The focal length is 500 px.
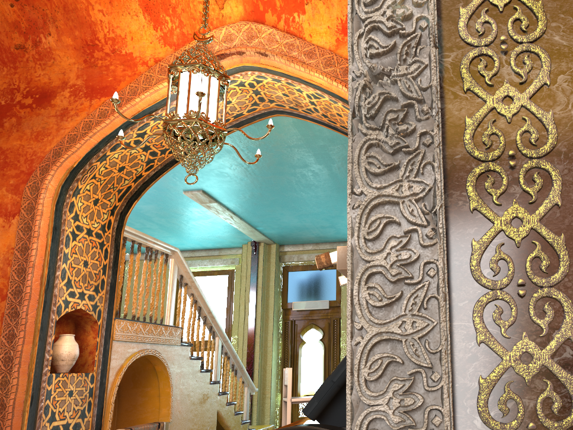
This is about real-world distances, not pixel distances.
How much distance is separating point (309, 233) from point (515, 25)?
1076 centimetres

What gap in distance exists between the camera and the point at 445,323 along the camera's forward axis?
1.09 m

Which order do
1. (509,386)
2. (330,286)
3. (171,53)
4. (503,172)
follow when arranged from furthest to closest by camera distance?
(330,286) > (171,53) > (503,172) > (509,386)

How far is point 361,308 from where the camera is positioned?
1165 mm

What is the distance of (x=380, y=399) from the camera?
1.08m

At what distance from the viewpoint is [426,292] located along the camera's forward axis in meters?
1.13

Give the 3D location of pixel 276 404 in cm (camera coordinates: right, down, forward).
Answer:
(-19, 452, 1220)

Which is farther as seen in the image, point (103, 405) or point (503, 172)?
point (103, 405)

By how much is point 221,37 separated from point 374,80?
442 cm

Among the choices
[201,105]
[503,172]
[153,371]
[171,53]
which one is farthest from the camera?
[153,371]

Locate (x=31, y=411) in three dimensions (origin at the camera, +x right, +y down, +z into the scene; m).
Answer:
(-2.24, 1.82, 5.21)

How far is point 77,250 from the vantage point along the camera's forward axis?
598 cm

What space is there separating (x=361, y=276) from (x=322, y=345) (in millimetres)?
11685

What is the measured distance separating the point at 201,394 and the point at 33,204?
155 inches

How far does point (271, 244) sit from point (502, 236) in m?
11.8

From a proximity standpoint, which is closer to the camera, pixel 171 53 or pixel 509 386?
pixel 509 386

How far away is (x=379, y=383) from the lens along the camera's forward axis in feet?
3.63

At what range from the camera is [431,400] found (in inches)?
41.6

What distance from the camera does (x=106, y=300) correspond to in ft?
20.8

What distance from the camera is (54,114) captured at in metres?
6.01

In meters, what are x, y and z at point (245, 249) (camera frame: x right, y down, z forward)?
(-0.96, 0.87, 13.17)

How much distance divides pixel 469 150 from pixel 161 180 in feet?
26.9

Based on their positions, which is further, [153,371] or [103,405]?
[153,371]
